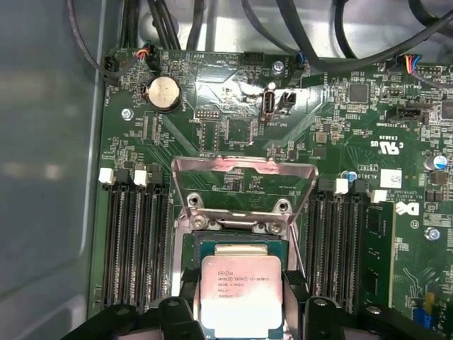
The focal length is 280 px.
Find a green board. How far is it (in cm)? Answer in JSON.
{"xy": [338, 129], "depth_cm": 17.8}
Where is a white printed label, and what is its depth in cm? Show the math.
Location: (391, 177)
Endpoints: (380, 178), (401, 178)
Size in the image = 401 − 380 = 21 px
Real size ≈ 1.4 cm
Depth = focal length × real size ÷ size in the image = 280 × 1.4 ÷ 21 = 18.7 cm
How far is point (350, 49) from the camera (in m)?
0.181
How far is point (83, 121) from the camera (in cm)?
16.5
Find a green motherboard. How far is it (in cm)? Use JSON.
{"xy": [373, 127], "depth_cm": 17.7}
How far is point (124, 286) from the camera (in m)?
0.176
